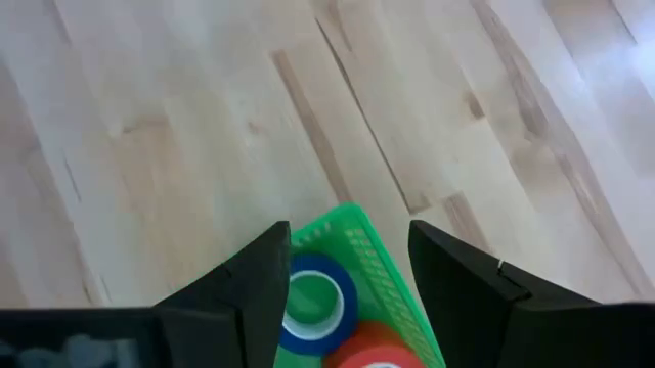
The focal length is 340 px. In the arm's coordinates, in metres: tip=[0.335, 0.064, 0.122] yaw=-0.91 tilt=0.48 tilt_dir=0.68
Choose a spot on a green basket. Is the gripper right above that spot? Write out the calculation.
Green basket: at (340, 235)
Spot straight below the gripper: (342, 230)
Error right in the picture ≈ -0.002 m
Error up in the picture ≈ -0.004 m
Picture right, in the arm's axes = (cos(yaw), sin(yaw)) = (cos(-0.91), sin(-0.91)) = (0.614, -0.790)
Picture up, in the arm's axes = (-sin(yaw), cos(yaw)) = (0.790, 0.614)
Move = error right * picture right + error up * picture up = -0.002 * (0.614, -0.790) + (-0.004) * (0.790, 0.614) = (-0.004, -0.001) m
Target = tip + move = (0.335, 0.064) + (-0.004, -0.001) = (0.331, 0.063) m
Length of the move = sqrt((-0.004)^2 + (-0.001)^2) = 0.004 m
Lined up (within 0.02 m)? 0.004 < 0.02, so yes
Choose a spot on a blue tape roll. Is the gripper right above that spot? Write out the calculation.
Blue tape roll: at (308, 338)
Spot straight below the gripper: (342, 230)
Error right in the picture ≈ -0.023 m
Error up in the picture ≈ -0.068 m
Picture right, in the arm's axes = (cos(yaw), sin(yaw)) = (cos(-0.91), sin(-0.91)) = (0.614, -0.790)
Picture up, in the arm's axes = (-sin(yaw), cos(yaw)) = (0.790, 0.614)
Move = error right * picture right + error up * picture up = -0.023 * (0.614, -0.790) + (-0.068) * (0.790, 0.614) = (-0.068, -0.024) m
Target = tip + move = (0.335, 0.064) + (-0.068, -0.024) = (0.267, 0.040) m
Length of the move = sqrt((-0.068)^2 + (-0.024)^2) = 0.072 m
Lined up (within 0.02 m)? 0.072 >= 0.02, so no
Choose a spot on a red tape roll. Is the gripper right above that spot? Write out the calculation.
Red tape roll: at (376, 347)
Spot straight below the gripper: (342, 230)
Error right in the picture ≈ 0.018 m
Error up in the picture ≈ -0.067 m
Picture right, in the arm's axes = (cos(yaw), sin(yaw)) = (cos(-0.91), sin(-0.91)) = (0.614, -0.790)
Picture up, in the arm's axes = (-sin(yaw), cos(yaw)) = (0.790, 0.614)
Move = error right * picture right + error up * picture up = 0.018 * (0.614, -0.790) + (-0.067) * (0.790, 0.614) = (-0.042, -0.055) m
Target = tip + move = (0.335, 0.064) + (-0.042, -0.055) = (0.293, 0.009) m
Length of the move = sqrt((-0.042)^2 + (-0.055)^2) = 0.069 m
Lined up (within 0.02 m)? 0.069 >= 0.02, so no
